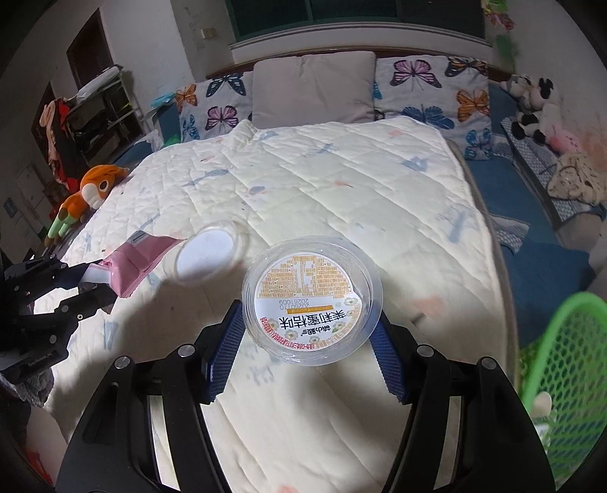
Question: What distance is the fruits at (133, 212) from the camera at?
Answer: No fruits in view, so I can't say.

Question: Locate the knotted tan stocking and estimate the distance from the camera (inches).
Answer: I can't answer that: there isn't a knotted tan stocking in the photo.

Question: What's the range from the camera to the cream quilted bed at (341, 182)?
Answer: 11.4 in.

